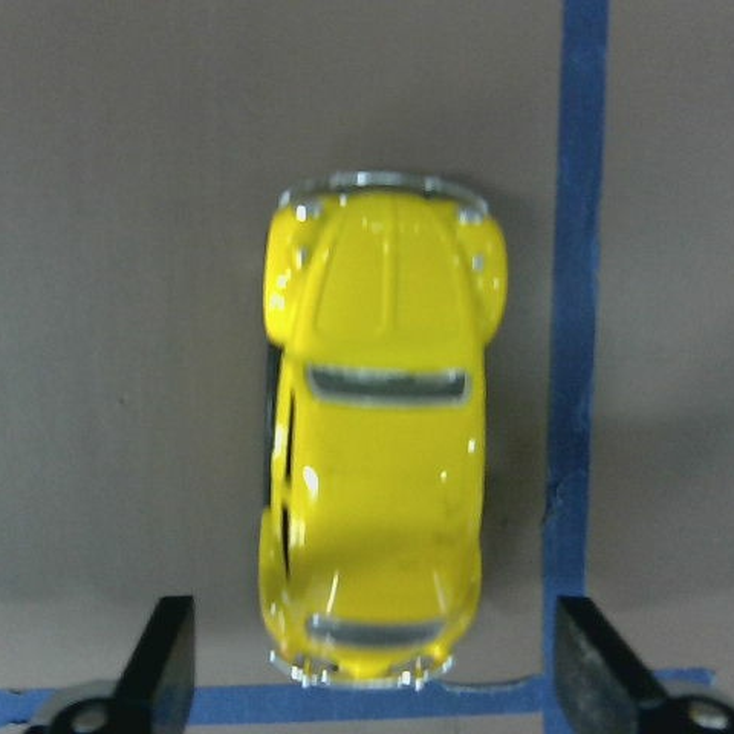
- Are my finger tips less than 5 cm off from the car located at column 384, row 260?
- no
